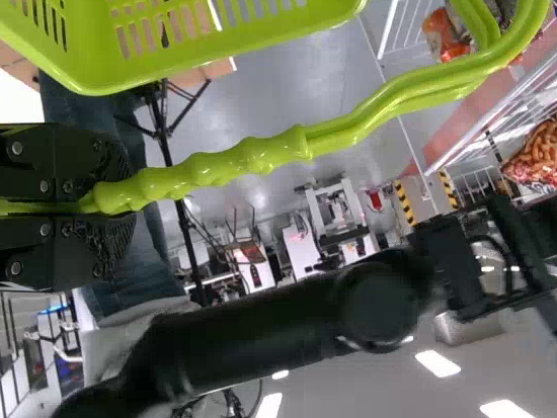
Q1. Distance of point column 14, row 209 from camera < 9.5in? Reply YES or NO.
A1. YES.

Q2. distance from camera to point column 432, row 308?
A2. Approximately 35.1cm.

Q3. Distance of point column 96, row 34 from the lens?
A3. About 33.3cm from the camera.

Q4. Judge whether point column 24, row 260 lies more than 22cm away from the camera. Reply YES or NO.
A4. NO.

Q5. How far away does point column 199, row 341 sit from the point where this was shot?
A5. The depth is 34.6cm.

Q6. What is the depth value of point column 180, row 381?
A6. That's 34.4cm.

